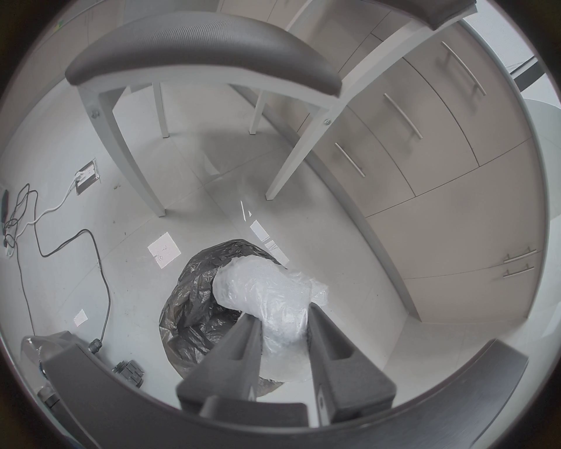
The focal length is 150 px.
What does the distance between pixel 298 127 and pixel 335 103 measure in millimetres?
399

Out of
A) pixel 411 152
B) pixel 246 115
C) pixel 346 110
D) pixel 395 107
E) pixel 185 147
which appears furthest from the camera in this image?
pixel 246 115

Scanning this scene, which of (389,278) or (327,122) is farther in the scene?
(389,278)

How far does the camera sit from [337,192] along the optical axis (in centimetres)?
68.1

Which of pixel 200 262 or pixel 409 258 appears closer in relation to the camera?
pixel 200 262

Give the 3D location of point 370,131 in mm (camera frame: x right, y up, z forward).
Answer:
(275, 283, 377)

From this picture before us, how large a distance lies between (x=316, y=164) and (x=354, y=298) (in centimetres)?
63.4

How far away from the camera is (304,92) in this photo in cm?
16.4

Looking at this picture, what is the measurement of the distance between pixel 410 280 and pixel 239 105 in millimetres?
1221

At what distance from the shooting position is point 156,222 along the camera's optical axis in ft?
1.240

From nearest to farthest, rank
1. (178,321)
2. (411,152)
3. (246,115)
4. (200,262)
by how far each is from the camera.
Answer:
(178,321), (200,262), (411,152), (246,115)

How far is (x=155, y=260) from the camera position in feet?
1.153

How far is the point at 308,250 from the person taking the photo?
56.0 centimetres

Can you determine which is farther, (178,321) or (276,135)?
(276,135)

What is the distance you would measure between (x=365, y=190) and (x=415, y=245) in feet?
0.980

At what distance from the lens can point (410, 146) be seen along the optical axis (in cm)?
31.5

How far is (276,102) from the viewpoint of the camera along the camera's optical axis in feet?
1.732

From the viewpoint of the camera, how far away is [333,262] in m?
0.591

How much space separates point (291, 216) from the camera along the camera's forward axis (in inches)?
22.52

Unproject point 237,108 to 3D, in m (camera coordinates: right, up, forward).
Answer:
(-0.220, 0.597, 0.644)

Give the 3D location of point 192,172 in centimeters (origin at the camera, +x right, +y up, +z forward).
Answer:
(-30.8, 18.2, 46.7)

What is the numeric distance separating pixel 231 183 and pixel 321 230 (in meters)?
0.396

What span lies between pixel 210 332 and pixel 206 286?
0.361 ft
